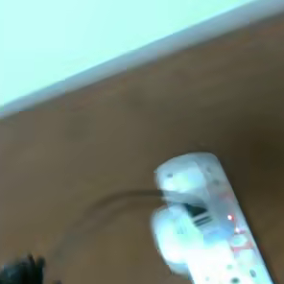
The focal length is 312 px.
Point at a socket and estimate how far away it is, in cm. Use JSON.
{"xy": [231, 268], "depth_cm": 27.8}
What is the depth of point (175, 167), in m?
0.329
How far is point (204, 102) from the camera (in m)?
0.394
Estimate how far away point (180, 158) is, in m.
0.333
